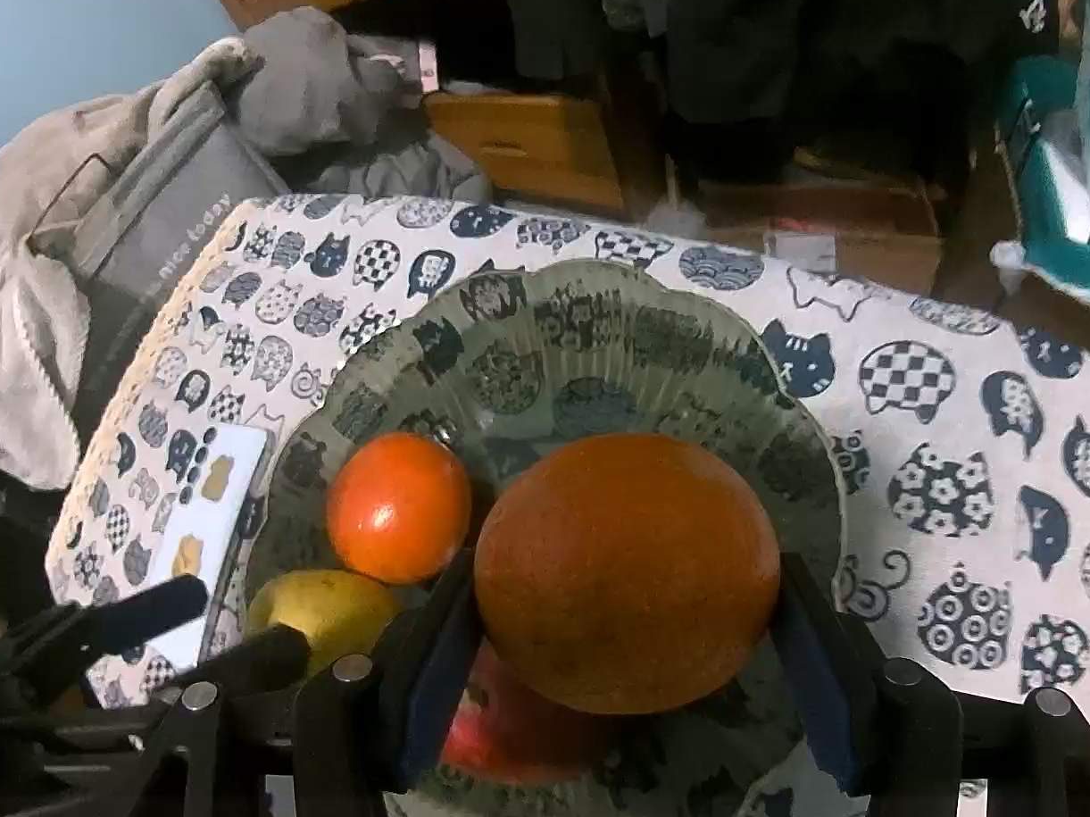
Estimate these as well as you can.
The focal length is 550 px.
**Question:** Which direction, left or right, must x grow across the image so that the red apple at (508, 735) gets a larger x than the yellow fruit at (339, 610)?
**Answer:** right

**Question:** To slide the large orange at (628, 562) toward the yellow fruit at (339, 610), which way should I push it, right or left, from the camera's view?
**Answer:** left

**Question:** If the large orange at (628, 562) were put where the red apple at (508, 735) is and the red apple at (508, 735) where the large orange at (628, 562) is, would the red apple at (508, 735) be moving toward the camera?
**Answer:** yes

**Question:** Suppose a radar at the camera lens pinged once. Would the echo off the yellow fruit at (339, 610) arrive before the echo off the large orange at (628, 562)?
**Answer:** no

